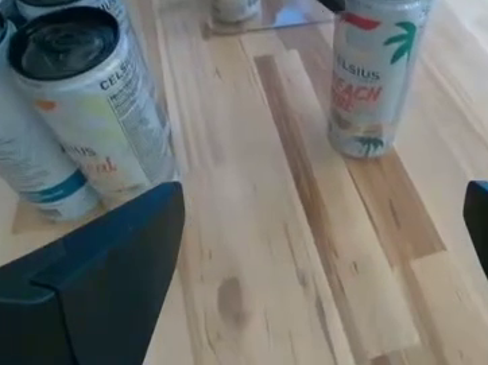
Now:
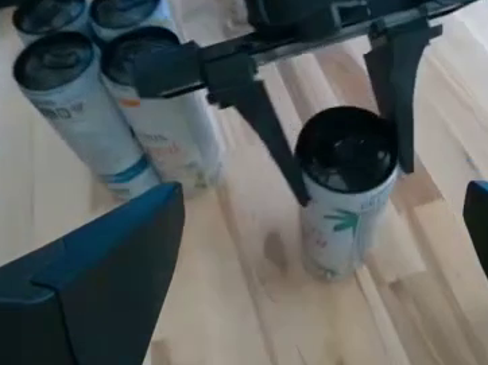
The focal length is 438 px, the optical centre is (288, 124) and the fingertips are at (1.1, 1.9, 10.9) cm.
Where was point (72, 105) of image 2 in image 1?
out of view
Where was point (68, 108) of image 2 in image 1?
out of view
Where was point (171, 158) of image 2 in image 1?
[107, 177]
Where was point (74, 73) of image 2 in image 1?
out of view
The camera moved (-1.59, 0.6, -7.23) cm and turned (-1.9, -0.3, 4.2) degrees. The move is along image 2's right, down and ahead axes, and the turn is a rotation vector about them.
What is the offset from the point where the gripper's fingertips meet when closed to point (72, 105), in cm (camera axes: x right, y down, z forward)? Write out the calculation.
Match in image 1: out of view, so can't triangulate
Depth by eye: about 28.9 cm
Right of the camera: about -14.4 cm
Down from the camera: about -1.3 cm
Offset = (right, down, depth) - fingertips = (-14.4, -1.3, 28.9) - (1.1, 1.9, 10.9) = (-15.5, -3.2, 18.0) cm
Would closing now pinch that exact spot? no
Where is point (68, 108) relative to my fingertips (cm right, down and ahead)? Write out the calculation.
Match in image 1: out of view, so can't triangulate
Depth by eye: about 29.0 cm
Right of the camera = (x - centre x) * depth / focal length = (68 - 288) * 29.0 / 438 = -14.6 cm
Down from the camera = (y - centre y) * depth / focal length = (108 - 124) * 29.0 / 438 = -1.1 cm
Offset = (right, down, depth) - fingertips = (-14.6, -1.1, 29.0) - (1.1, 1.9, 10.9) = (-15.7, -3.0, 18.1) cm
Would closing now pinch that exact spot? no
